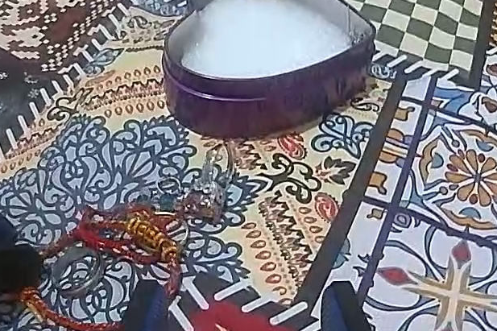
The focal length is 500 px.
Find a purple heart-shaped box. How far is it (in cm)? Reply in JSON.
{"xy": [234, 109], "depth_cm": 21.2}
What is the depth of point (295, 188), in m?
0.203
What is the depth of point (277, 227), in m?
0.187
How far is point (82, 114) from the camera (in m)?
0.236
